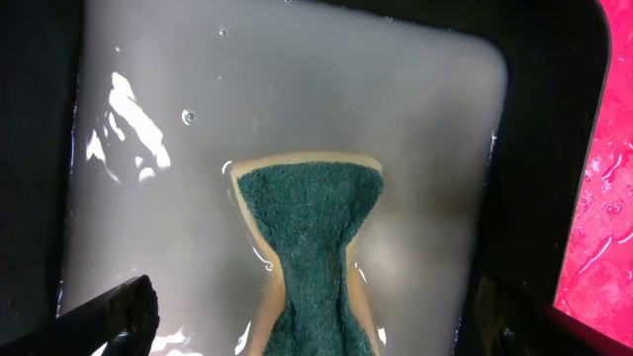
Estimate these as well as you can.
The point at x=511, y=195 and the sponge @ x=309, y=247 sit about eighty-nine millimetres from each other.
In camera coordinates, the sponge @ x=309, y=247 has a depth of one hundred five millimetres.
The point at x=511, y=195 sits one hundred thirty-two millimetres from the camera.
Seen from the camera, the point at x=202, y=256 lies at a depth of one hundred thirty-four millimetres.
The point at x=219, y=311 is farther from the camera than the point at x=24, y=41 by forty-one millimetres.
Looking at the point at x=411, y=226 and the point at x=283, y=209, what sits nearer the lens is the point at x=283, y=209.
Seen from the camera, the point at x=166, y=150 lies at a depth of one hundred twenty-seven millimetres.
